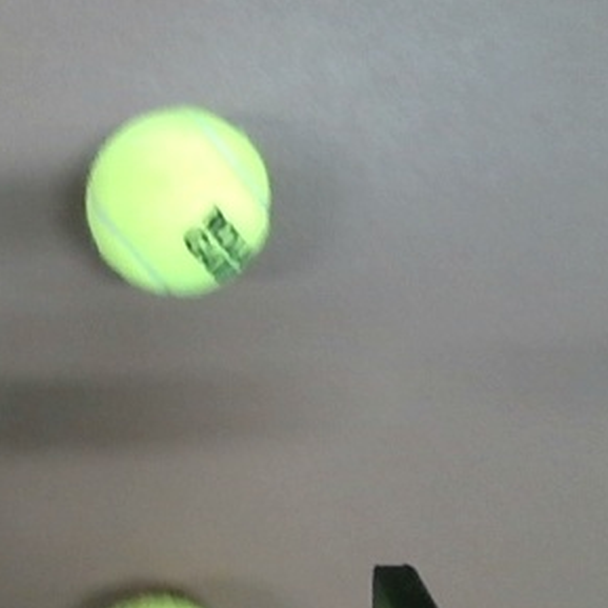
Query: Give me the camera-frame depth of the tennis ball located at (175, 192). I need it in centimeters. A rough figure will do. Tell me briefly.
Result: Its depth is about 28 cm.
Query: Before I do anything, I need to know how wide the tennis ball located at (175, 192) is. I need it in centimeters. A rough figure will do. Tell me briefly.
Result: Around 7 cm, I'd say.
